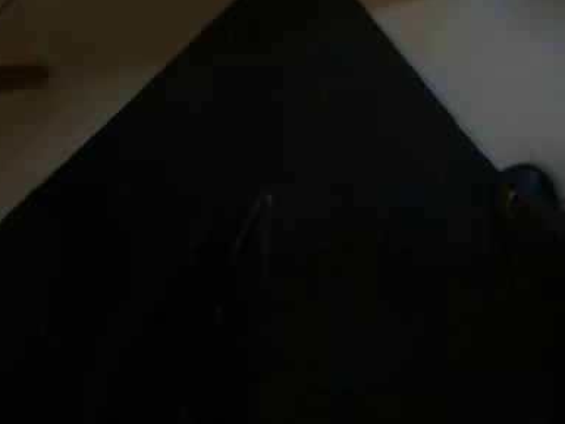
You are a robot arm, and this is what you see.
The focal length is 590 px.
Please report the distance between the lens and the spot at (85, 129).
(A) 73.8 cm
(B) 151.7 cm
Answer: (A)
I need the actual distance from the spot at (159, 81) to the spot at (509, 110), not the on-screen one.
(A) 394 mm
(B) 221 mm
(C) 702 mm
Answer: (A)
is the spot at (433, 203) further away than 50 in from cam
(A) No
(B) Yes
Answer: (A)
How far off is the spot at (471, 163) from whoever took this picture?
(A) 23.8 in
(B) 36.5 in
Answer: (A)
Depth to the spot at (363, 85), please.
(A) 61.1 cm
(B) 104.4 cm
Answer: (A)
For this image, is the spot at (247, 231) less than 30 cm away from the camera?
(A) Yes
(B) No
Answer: (A)
